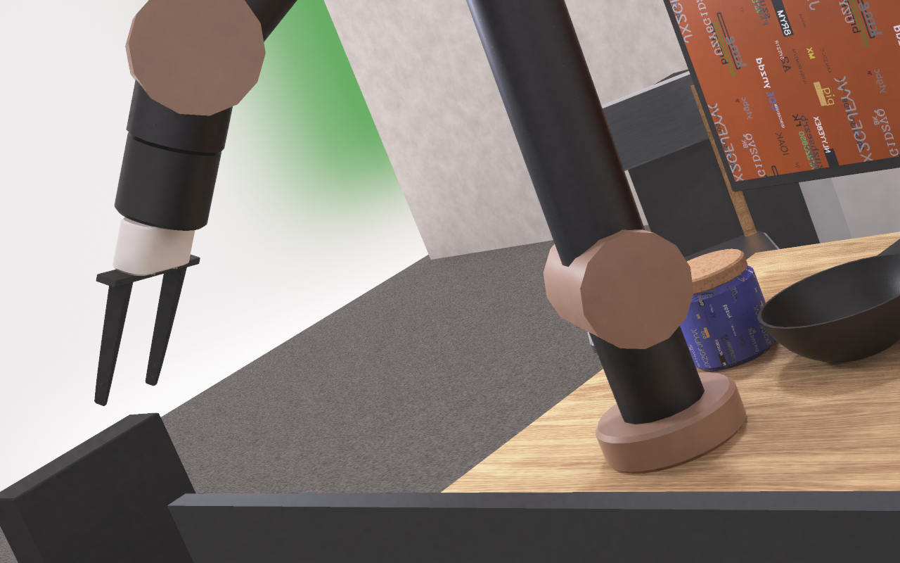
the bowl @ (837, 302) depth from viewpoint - 4.8 ft.
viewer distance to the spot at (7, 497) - 12.4 ft.
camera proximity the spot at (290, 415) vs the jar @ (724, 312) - The jar @ (724, 312).
